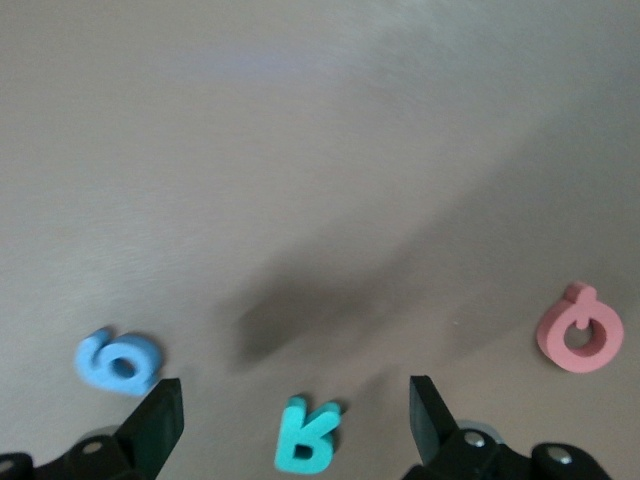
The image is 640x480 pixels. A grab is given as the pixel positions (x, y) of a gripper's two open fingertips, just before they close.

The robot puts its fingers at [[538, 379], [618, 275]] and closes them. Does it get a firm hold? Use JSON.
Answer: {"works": true}

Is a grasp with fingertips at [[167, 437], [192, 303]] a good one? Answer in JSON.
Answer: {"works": false, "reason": "misses"}

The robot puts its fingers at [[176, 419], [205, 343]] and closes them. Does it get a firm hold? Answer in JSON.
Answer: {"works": false, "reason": "misses"}

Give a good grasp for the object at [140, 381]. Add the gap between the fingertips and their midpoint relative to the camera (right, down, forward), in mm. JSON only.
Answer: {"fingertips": [[115, 401], [131, 312]], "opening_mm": 45, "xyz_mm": [-90, 53, 174]}

